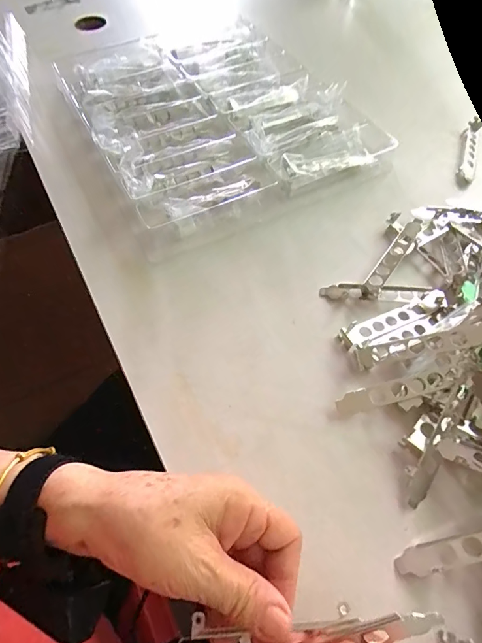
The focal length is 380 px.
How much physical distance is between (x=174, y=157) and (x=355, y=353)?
316 millimetres

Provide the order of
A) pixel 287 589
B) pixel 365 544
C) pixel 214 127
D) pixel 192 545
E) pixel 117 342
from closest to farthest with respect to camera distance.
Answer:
pixel 192 545, pixel 287 589, pixel 365 544, pixel 117 342, pixel 214 127

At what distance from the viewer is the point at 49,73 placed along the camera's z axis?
0.592 meters

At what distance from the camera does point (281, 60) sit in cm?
60.8

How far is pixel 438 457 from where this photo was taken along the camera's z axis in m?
0.298

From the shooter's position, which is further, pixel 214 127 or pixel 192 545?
pixel 214 127

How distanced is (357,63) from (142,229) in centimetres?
70.7

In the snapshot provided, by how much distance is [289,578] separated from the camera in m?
0.227

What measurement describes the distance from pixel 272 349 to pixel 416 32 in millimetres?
806

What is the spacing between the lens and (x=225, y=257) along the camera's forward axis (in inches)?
16.77

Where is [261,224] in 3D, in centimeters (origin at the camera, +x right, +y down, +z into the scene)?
(2.4, -11.3, 44.6)

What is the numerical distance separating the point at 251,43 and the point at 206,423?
586 mm

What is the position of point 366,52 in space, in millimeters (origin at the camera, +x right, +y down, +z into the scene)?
(268, -575, 818)

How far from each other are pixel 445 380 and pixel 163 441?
0.242 meters

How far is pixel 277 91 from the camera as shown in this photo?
0.541 m

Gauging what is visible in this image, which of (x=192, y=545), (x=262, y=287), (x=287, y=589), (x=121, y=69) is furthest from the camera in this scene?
(x=121, y=69)

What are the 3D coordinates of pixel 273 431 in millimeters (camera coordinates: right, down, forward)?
(27, 93, 322)

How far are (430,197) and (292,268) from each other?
0.206 m

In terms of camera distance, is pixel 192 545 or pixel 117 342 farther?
pixel 117 342

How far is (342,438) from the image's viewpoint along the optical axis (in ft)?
1.040

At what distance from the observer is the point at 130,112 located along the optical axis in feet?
1.694

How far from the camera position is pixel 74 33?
703 mm

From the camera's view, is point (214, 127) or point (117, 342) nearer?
point (117, 342)
